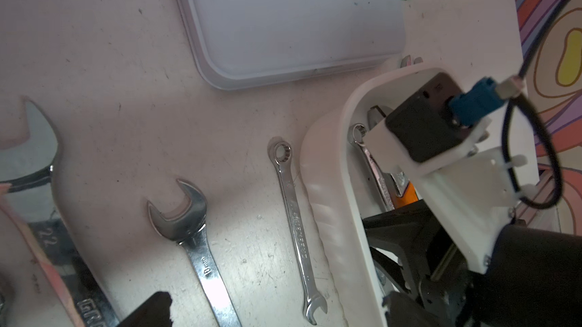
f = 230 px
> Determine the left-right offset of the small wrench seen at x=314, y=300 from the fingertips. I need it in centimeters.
right by 3.2 cm
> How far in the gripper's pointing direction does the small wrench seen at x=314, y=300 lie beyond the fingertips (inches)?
approximately 2.7 in
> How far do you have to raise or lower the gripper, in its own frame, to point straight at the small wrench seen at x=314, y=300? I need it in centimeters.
down by 9.0 cm
